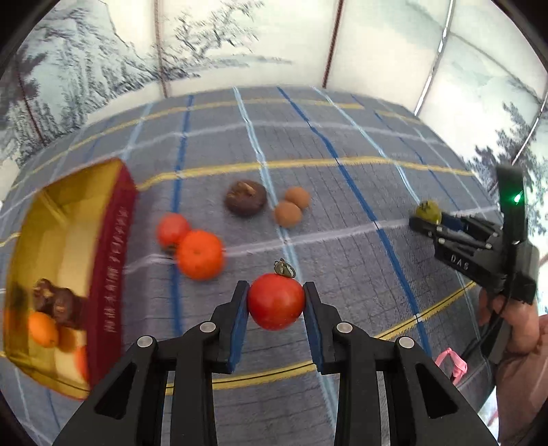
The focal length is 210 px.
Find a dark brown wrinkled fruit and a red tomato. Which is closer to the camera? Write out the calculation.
Dark brown wrinkled fruit: at (245, 198), depth ≈ 19.1 cm
Red tomato: at (275, 301), depth ≈ 9.9 cm
Comparison: 9.9 < 19.1
Closer to the camera: red tomato
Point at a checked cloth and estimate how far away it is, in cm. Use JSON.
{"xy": [342, 191], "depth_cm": 23.8}
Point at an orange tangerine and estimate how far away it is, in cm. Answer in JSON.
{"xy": [199, 254], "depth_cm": 14.8}
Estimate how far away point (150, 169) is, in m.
0.23
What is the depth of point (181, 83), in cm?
45.0
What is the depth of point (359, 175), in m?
0.26
